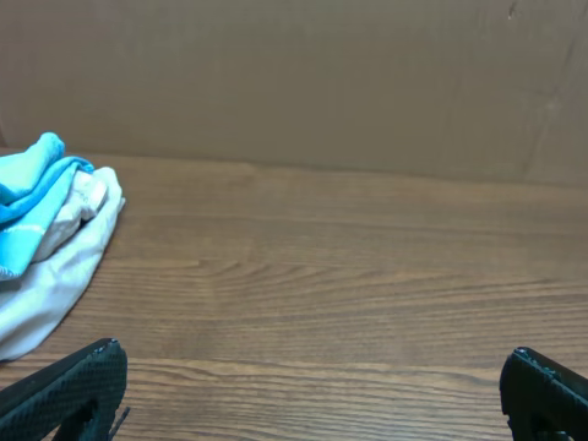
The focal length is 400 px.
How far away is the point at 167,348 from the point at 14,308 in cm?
10.5

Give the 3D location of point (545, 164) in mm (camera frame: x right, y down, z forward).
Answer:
(398, -88, 603)

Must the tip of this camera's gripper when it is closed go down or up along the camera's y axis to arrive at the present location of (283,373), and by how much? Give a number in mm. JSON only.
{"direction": "down", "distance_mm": 77}

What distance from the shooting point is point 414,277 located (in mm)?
395

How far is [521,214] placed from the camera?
523 millimetres

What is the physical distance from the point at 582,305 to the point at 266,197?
37.0cm

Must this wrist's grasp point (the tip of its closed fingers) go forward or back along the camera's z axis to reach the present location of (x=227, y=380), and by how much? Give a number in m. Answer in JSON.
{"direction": "forward", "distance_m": 0.189}

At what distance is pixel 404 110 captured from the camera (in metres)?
0.567

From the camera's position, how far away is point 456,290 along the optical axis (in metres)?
0.380

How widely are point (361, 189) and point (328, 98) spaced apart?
0.137 metres

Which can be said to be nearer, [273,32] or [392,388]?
[392,388]

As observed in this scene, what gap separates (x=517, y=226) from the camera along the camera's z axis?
499 mm

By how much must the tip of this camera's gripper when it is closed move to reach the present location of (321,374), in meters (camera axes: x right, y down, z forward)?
(0.016, 0.079, 0.196)

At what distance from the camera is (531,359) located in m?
0.082

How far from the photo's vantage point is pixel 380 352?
0.311 metres

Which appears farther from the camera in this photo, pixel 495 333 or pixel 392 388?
pixel 495 333

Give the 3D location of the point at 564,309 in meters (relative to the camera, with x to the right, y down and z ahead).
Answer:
(0.259, 0.085, 0.363)

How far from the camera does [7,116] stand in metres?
0.595

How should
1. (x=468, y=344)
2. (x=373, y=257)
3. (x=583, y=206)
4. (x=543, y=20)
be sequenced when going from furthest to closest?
(x=583, y=206) > (x=543, y=20) > (x=373, y=257) > (x=468, y=344)

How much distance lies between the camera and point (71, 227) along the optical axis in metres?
0.361

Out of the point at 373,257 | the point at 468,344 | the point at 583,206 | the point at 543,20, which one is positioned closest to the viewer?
the point at 468,344

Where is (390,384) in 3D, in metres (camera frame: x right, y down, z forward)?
(0.070, 0.119, 0.286)

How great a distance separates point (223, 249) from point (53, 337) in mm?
166

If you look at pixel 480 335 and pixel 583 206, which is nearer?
pixel 480 335

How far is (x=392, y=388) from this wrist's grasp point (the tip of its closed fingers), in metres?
0.217

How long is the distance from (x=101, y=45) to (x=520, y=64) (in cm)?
56.6

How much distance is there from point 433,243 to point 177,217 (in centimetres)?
29.8
